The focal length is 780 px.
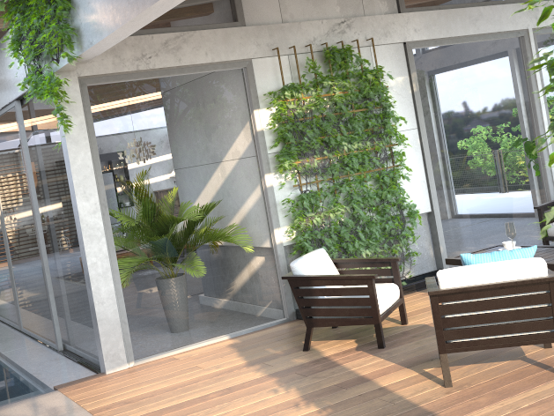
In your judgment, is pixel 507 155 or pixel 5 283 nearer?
pixel 507 155

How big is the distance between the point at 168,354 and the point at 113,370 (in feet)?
1.81

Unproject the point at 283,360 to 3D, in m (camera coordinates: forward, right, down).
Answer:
(6.50, 0.05, 1.24)

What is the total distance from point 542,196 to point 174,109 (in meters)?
4.95

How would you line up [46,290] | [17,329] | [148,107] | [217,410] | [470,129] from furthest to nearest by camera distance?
[17,329], [470,129], [46,290], [148,107], [217,410]

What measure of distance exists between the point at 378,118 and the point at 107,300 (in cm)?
345

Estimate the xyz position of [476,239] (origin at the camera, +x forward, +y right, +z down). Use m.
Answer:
(9.28, 2.28, 0.35)

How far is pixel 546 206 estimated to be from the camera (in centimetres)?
914

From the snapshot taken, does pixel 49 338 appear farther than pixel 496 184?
No

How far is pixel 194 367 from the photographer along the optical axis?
6667 mm

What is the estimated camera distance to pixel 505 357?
18.7 ft

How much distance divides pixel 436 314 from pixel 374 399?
2.24ft

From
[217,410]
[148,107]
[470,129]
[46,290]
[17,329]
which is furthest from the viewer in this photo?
[17,329]

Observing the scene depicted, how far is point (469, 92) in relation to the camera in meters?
9.30

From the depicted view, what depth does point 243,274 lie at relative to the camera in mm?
7695

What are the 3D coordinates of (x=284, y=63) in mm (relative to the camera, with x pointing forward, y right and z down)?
(7972, 72, -1483)

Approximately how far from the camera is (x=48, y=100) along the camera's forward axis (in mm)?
6200

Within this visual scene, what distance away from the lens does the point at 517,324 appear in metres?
5.17

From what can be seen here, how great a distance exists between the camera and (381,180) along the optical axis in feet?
27.1

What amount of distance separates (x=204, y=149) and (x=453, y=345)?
3.25 m

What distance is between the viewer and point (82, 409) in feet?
19.6

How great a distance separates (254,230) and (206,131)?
1089mm

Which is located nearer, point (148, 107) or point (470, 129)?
point (148, 107)
